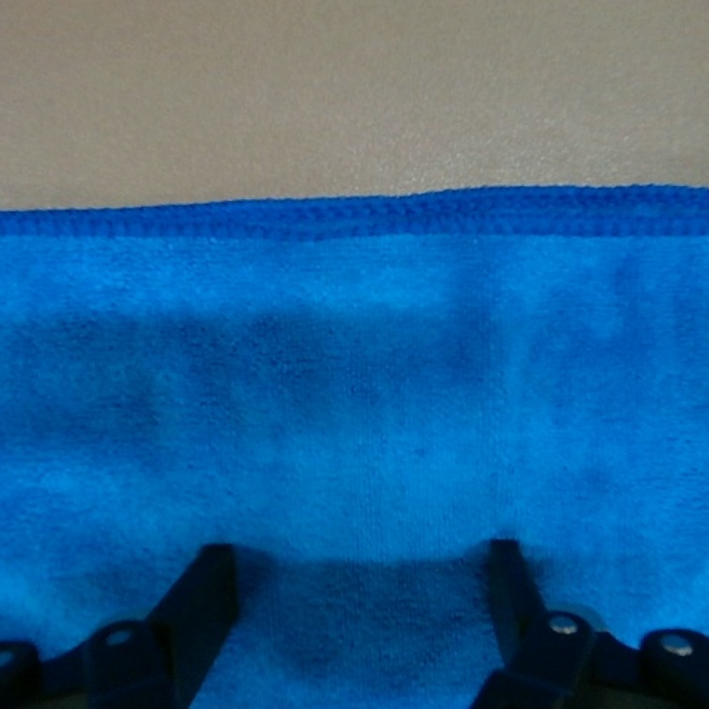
(1) Please say distance from gripper finger tip until the towel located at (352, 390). Report lengths in inches. Digits only.
Solution: 2
